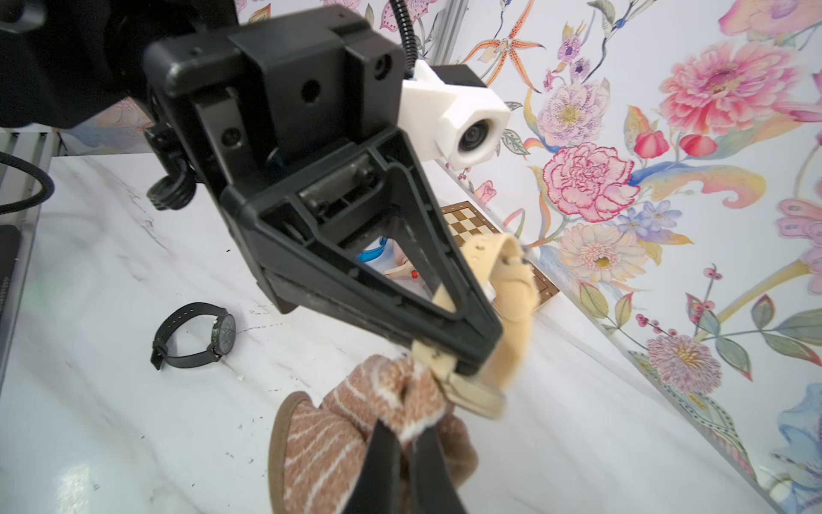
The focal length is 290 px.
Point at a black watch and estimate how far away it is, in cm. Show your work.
Location: (224, 330)
Opposite edges: (190, 303), (194, 367)
Size in the image = √((194 - 190)² + (367 - 303)²) = 64 px
True size ≈ 7.1 cm
Depth = focal length × true size / size in the image = 290 × 7.1 / 64 = 32.2 cm
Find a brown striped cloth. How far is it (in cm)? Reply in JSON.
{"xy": [383, 395], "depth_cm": 8.2}
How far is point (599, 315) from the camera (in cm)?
54.6
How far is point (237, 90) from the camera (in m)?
0.077
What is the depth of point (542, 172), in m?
0.596
